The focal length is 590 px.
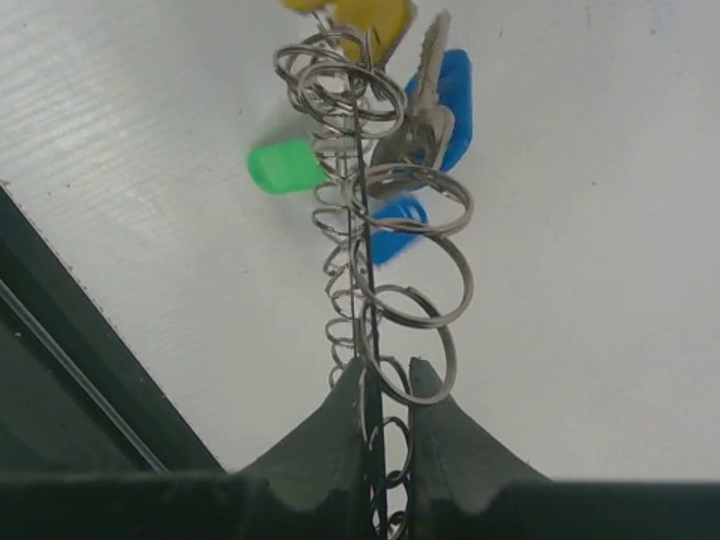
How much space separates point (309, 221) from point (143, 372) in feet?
0.400

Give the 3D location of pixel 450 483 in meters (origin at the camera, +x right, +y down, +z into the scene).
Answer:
(0.011, 0.026, 0.069)

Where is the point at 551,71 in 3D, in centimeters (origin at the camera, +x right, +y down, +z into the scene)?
(9.1, -9.4, 27.7)

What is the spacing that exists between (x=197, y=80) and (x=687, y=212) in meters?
0.276

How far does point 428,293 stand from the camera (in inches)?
12.76

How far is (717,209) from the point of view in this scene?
13.25 inches

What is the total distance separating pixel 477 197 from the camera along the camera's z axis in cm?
30.1

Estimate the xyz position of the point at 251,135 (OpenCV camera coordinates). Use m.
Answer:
(-0.047, -0.059, 0.264)

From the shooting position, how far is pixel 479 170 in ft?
0.963

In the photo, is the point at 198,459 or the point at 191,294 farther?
the point at 198,459

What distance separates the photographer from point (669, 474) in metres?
0.458

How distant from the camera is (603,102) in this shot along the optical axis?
0.951 feet

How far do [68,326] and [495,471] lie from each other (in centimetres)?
27.1

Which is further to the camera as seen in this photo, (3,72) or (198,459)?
(198,459)

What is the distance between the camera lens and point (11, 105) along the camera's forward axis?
0.241 meters

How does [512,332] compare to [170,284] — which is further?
[512,332]

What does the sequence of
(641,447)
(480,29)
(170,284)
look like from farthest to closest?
(641,447) → (170,284) → (480,29)

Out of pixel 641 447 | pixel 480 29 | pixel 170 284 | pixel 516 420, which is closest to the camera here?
pixel 480 29

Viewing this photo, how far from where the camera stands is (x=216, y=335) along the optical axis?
1.015 feet

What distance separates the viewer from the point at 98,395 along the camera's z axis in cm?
31.5

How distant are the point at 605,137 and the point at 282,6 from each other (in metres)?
0.172

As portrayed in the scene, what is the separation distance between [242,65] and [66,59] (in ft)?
0.217

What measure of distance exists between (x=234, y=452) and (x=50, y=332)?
12.4cm
